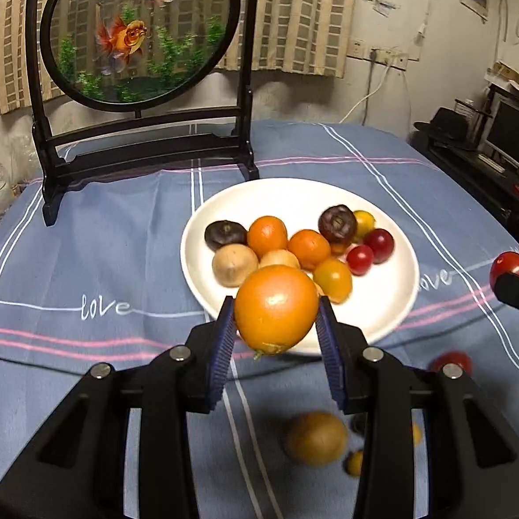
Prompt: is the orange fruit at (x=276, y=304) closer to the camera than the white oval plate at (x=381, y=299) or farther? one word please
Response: closer

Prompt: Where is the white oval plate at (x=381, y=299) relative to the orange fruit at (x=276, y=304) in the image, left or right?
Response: right

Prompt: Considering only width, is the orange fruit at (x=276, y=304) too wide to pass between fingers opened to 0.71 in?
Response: Yes.

